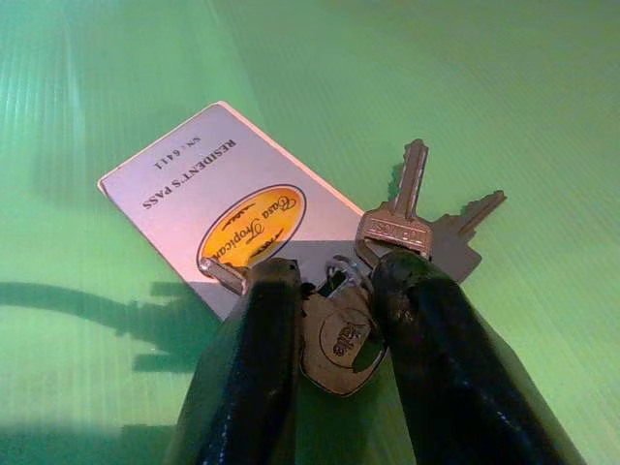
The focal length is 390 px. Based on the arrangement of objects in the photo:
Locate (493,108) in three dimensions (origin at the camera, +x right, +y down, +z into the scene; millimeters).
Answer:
(83, -54, 174)

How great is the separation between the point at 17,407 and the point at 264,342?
0.235 feet

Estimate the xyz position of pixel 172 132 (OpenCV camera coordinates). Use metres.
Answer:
(-0.049, -0.035, 0.142)

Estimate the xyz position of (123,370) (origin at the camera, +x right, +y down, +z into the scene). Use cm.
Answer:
(-4.8, 3.7, 10.1)

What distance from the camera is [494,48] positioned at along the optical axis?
0.658 ft

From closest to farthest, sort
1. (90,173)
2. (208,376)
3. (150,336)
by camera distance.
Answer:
(208,376)
(150,336)
(90,173)

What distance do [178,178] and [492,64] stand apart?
0.162m

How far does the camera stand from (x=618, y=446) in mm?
100

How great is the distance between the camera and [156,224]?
0.121 metres

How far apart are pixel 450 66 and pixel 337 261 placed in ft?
0.422

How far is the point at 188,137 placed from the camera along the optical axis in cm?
14.1

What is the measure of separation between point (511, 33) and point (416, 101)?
9.0 cm

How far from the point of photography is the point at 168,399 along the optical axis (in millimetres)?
98

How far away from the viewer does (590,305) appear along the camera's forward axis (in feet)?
0.401

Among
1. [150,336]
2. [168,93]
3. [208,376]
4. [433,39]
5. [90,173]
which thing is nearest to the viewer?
[208,376]

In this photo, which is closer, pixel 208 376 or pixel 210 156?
pixel 208 376

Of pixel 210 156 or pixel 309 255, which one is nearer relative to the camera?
pixel 309 255

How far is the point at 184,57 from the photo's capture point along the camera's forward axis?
0.569 ft

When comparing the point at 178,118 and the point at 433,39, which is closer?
the point at 178,118

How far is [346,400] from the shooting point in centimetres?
9.7

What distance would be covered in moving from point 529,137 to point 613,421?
4.33 inches

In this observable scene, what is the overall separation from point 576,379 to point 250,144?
0.124 metres

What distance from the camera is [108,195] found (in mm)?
127
